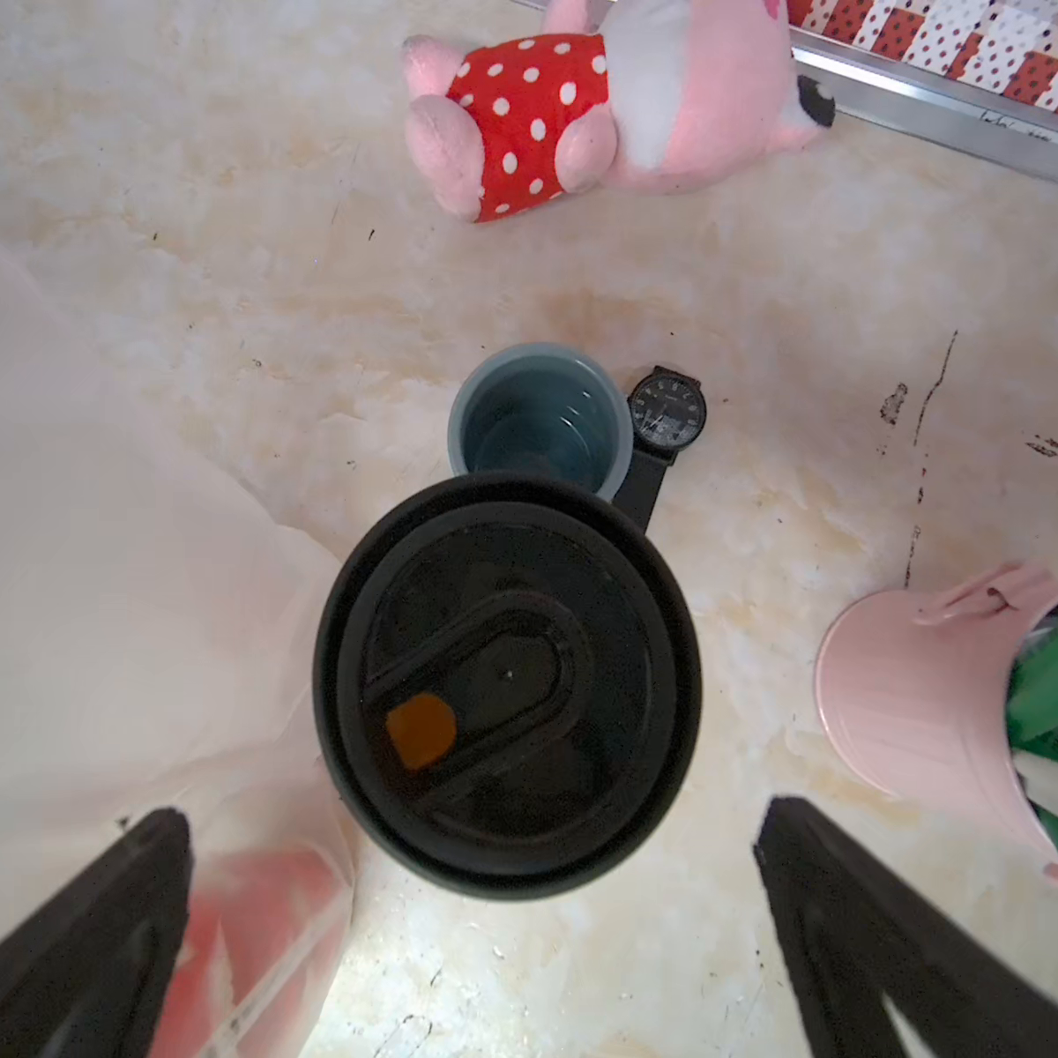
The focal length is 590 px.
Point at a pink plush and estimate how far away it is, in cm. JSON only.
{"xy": [651, 104], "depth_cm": 26.6}
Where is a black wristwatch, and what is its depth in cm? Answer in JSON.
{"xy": [668, 406], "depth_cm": 31.2}
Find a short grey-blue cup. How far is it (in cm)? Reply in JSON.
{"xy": [539, 416], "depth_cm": 29.2}
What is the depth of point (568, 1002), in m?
0.278
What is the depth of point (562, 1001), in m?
0.278
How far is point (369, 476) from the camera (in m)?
0.321
